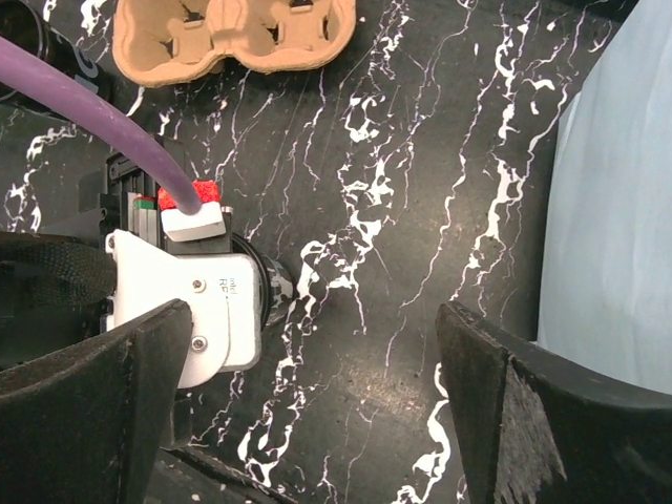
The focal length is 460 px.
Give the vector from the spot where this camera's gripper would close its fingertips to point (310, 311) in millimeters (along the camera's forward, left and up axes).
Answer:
(246, 14, -32)

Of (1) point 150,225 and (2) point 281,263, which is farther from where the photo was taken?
(2) point 281,263

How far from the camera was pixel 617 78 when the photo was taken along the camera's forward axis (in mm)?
220

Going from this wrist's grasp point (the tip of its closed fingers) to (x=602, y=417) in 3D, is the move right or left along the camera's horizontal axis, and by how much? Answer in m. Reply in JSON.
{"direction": "right", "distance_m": 0.044}

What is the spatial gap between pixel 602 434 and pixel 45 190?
1.751 ft

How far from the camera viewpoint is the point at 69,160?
0.461 m

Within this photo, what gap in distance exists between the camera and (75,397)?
0.270ft

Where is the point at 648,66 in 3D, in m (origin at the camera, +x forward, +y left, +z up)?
(0.179, -0.124, 0.073)

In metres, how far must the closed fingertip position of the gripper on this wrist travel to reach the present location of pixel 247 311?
0.025

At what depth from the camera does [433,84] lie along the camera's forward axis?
1.260 feet

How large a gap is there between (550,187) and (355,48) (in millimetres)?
204

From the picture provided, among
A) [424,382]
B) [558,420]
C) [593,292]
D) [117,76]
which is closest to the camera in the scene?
[558,420]

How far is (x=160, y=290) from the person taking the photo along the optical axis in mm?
153

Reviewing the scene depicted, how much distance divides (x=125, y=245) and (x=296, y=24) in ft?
1.070

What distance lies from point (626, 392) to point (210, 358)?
120 mm

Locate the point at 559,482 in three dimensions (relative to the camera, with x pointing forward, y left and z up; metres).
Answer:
(0.071, -0.035, -0.037)

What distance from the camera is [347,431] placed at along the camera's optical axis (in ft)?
1.249

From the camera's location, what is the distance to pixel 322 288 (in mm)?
394

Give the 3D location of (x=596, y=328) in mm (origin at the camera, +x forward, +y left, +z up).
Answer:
(196, -113, -33)

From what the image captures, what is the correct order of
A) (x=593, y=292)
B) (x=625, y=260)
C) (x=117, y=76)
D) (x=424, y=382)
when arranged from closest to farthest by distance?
(x=625, y=260) < (x=593, y=292) < (x=424, y=382) < (x=117, y=76)

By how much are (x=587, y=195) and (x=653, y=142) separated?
0.070 meters

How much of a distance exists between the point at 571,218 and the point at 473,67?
0.185 m

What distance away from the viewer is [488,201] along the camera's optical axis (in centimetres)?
36.8

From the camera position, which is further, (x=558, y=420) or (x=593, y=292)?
(x=593, y=292)

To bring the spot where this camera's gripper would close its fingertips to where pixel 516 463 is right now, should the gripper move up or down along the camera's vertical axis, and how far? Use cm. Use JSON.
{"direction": "down", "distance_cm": 2.2}

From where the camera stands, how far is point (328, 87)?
405mm

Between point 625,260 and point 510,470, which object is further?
point 625,260
